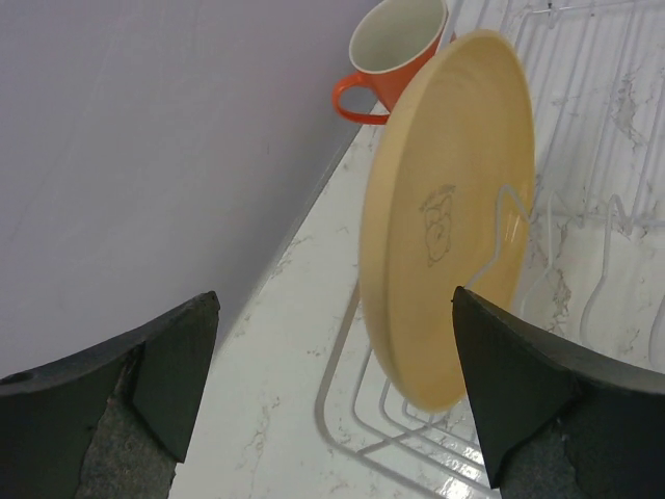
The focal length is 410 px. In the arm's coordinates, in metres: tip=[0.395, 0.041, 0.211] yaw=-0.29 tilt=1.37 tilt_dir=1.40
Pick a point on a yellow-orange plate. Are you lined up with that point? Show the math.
Yellow-orange plate: pixel (442, 224)
Where the gripper would land if lowered vertically: (358, 316)
Gap right in the picture ≈ 0.026 m
Gap up in the picture ≈ 0.065 m
Picture right, in the arm's axes = (cos(yaw), sin(yaw)) = (cos(-0.29), sin(-0.29)) = (0.958, -0.286)
Picture up, in the arm's axes = (-sin(yaw), cos(yaw)) = (0.286, 0.958)
Move = gap right × picture right + gap up × picture up = 0.026 × (0.958, -0.286) + 0.065 × (0.286, 0.958) = (0.043, 0.055) m
New position = tip + move = (0.395, 0.041) + (0.043, 0.055) = (0.438, 0.096) m
Length of the move = √(0.043² + 0.055²) = 0.070 m
Lined up (within 0.02 m)? 0.070 ≥ 0.02, so no
